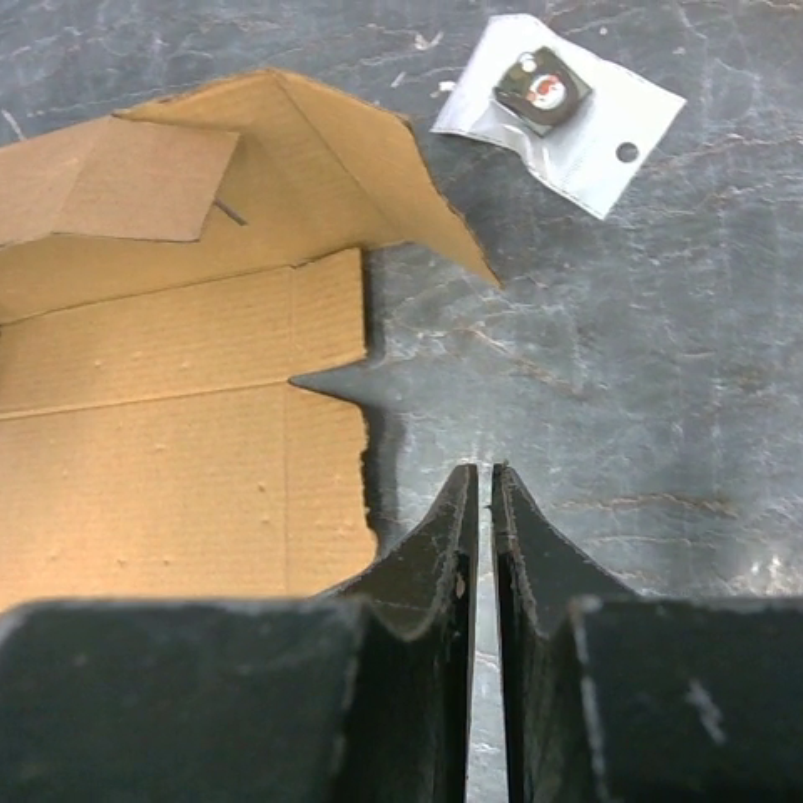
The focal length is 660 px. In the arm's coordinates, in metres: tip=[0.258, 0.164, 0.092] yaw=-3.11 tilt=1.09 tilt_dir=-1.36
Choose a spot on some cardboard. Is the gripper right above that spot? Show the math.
Cardboard: at (132, 425)
Spot straight below the gripper: (559, 494)
Offset right in the picture ≈ -0.189 m
Offset up in the picture ≈ 0.034 m
Picture right, in the arm's axes = (cos(yaw), sin(yaw)) = (cos(-3.11), sin(-3.11)) = (-1.000, -0.032)
Picture up, in the arm's axes = (-sin(yaw), cos(yaw)) = (0.032, -1.000)
Move = offset right × picture right + offset up × picture up = -0.189 × (-1.000, -0.032) + 0.034 × (0.032, -1.000) = (0.190, -0.028) m
Target = tip + move = (0.258, 0.164) + (0.190, -0.028) = (0.448, 0.136) m
Distance to move = √(0.190² + (-0.028)²) = 0.192 m
Lined up (within 0.02 m)? 0.192 ≥ 0.02, so no
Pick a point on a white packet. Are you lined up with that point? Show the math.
White packet: at (626, 112)
Spot straight below the gripper: (559, 494)
Offset right in the picture ≈ 0.030 m
Offset up in the picture ≈ 0.135 m
Picture right, in the arm's axes = (cos(yaw), sin(yaw)) = (cos(-3.11), sin(-3.11)) = (-1.000, -0.032)
Picture up, in the arm's axes = (-sin(yaw), cos(yaw)) = (0.032, -1.000)
Move = offset right × picture right + offset up × picture up = 0.030 × (-1.000, -0.032) + 0.135 × (0.032, -1.000) = (-0.026, -0.136) m
Target = tip + move = (0.258, 0.164) + (-0.026, -0.136) = (0.232, 0.028) m
Distance to move = √((-0.026)² + (-0.136)²) = 0.138 m
Lined up (within 0.02 m)? 0.138 ≥ 0.02, so no
